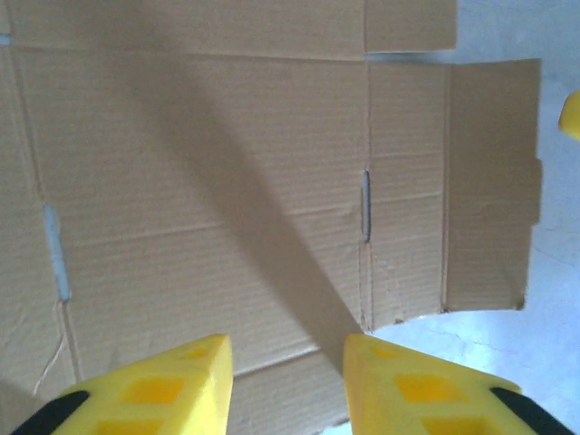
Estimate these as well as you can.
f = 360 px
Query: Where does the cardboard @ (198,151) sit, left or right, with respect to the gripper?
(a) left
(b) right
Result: a
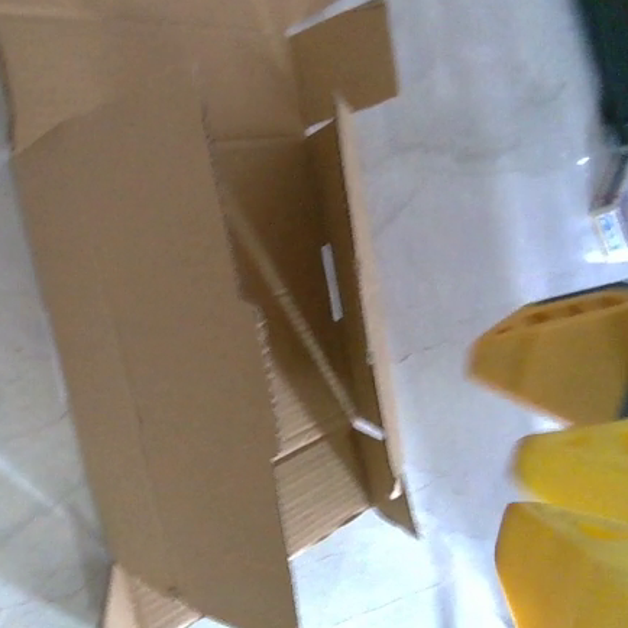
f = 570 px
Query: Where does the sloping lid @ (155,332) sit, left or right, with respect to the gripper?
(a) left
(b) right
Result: a
